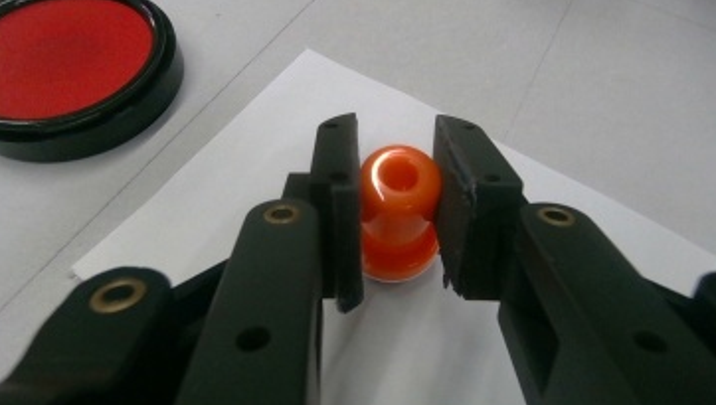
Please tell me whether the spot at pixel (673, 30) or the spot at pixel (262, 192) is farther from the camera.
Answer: The spot at pixel (673, 30)
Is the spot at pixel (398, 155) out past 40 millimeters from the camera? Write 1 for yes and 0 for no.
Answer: 1
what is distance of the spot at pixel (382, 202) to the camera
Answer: Approx. 90 millimeters
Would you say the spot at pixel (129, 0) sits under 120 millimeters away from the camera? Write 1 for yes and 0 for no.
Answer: 0
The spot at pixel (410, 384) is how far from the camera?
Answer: Approx. 104 millimeters
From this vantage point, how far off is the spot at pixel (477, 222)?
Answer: Approx. 76 millimeters
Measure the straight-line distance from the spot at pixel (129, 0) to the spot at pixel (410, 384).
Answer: Approx. 152 millimeters
